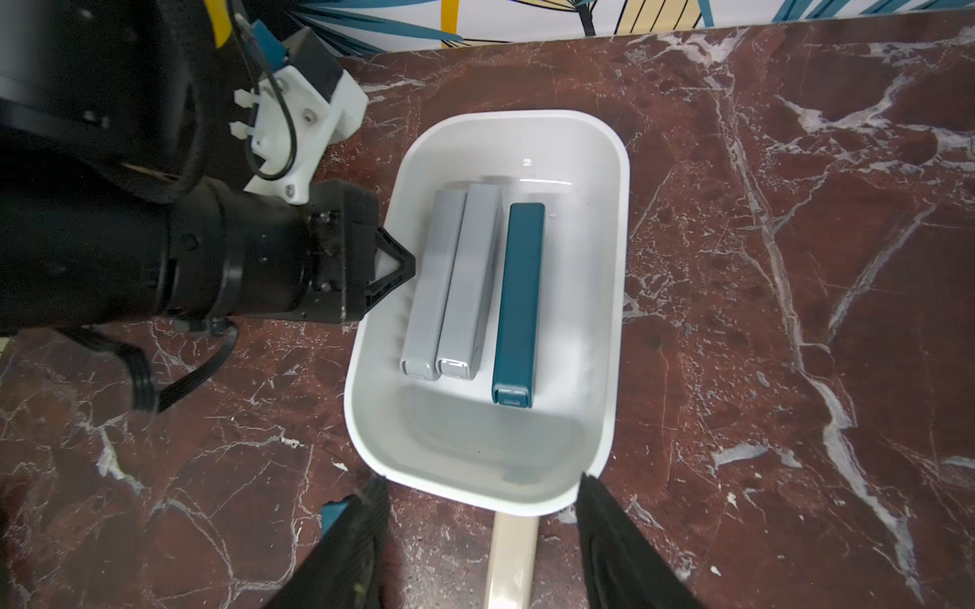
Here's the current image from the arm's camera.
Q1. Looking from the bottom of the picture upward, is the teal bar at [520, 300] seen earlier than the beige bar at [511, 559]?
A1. No

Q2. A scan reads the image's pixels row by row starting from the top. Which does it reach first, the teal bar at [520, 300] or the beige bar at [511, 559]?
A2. The teal bar

